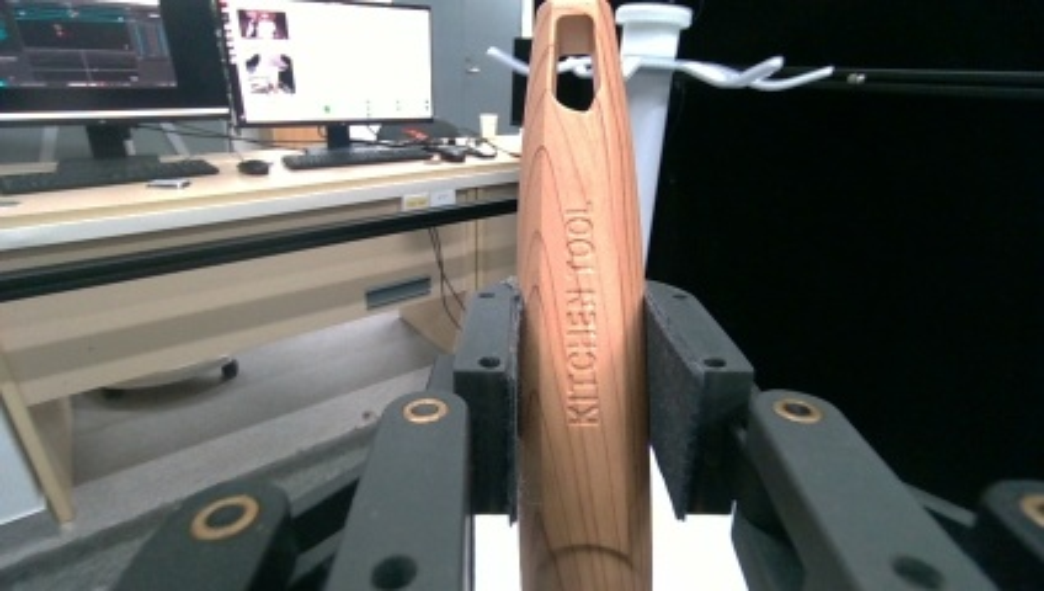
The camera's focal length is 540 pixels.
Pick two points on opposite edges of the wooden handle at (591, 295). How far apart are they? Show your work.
Real size ≈ 2.1 cm
Opposite edges: (523, 296), (641, 295)
Apparent size = sqrt((641 - 523)^2 + (296 - 295)^2) = 118 px
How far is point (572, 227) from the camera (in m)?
0.095
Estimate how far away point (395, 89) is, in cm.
183.4
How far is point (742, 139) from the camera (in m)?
1.169
